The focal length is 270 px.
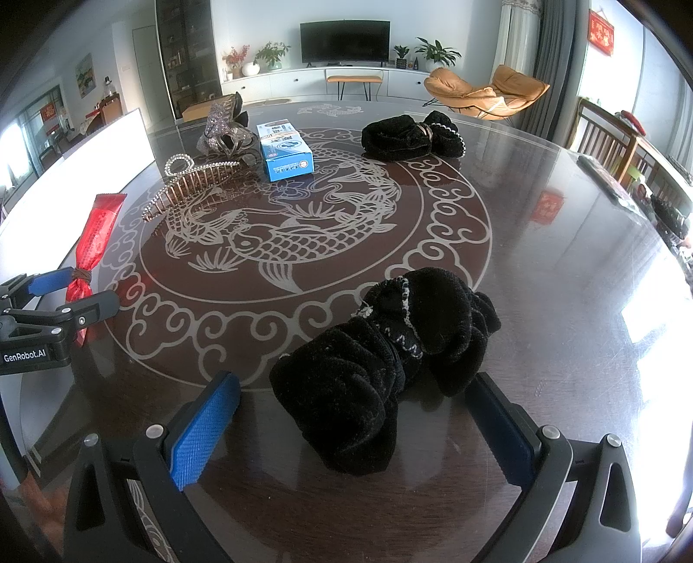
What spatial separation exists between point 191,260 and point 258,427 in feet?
0.444

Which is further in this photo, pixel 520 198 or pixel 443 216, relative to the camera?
pixel 520 198

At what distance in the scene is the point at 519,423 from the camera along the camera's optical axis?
0.233 feet

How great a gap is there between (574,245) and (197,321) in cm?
32.9

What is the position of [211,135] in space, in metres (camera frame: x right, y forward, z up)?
(-0.162, 0.240, 0.191)

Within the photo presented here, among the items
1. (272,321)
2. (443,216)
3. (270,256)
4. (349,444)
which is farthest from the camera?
(443,216)

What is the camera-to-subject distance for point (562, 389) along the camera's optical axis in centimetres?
11.6

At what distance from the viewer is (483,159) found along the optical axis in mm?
286

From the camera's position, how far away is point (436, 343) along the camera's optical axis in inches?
3.98

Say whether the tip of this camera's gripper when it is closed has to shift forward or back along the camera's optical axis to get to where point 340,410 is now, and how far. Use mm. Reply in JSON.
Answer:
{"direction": "back", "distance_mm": 46}

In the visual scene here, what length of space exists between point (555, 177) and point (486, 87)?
162.5 cm

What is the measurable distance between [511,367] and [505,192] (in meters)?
0.203

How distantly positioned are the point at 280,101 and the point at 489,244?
115.40 inches

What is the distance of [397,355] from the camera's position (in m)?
0.100

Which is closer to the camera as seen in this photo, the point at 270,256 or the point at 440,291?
the point at 440,291

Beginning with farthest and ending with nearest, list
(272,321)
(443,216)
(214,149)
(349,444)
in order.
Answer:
(214,149) > (443,216) > (272,321) > (349,444)

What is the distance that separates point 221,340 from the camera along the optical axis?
0.139 meters

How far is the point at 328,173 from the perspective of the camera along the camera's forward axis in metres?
0.245

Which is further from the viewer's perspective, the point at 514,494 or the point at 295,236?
the point at 295,236

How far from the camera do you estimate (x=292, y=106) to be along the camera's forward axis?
1.436 ft

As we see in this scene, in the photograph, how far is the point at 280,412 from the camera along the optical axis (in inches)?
4.62

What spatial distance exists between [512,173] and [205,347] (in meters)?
0.374

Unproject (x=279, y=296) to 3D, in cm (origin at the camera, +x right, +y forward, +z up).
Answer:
(-4.2, 15.7, 0.1)

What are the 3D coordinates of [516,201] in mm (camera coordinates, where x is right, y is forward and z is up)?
(176, 228, 102)

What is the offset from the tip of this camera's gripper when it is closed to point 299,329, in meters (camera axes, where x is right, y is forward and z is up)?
(-0.028, 0.015, 0.019)

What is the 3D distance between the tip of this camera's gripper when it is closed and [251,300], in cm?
7.5

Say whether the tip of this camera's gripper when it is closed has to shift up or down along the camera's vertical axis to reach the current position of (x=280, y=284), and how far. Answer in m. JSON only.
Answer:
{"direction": "up", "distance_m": 0.045}
